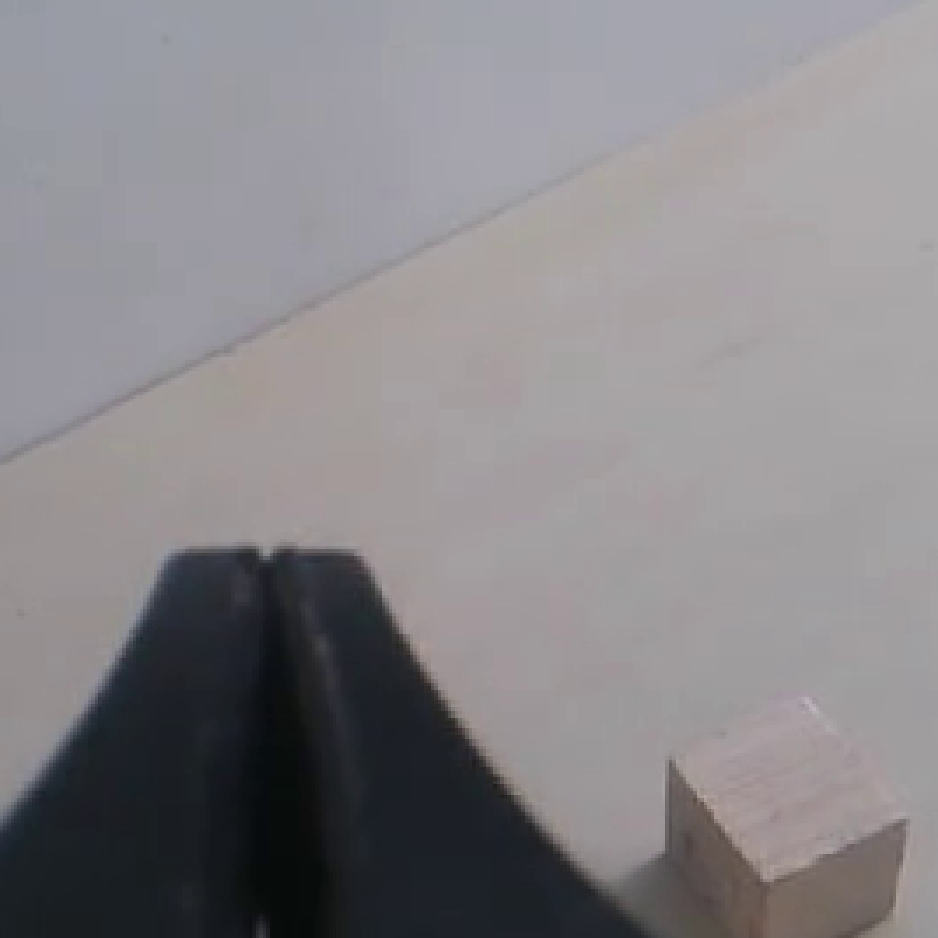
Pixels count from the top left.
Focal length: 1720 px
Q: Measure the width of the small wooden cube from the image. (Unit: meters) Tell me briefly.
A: roughly 0.067 meters
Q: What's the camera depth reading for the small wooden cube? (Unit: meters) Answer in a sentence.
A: It's about 0.504 meters away.
